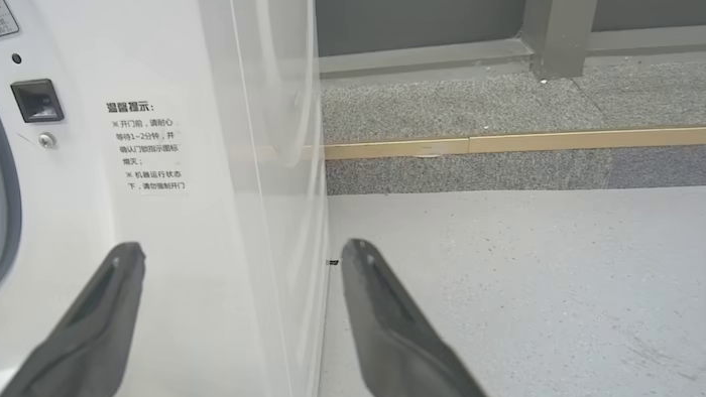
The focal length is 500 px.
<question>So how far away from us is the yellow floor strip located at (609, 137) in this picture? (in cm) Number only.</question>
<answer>94.8</answer>
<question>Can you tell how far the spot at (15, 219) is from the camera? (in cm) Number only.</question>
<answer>27.2</answer>
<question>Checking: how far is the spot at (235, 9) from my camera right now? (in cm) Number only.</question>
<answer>22.6</answer>
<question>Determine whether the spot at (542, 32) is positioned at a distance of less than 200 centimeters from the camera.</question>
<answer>Yes</answer>
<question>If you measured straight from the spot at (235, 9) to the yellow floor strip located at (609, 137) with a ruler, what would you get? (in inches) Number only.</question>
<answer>34.2</answer>
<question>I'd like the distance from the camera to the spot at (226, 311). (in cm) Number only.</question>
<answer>28.1</answer>
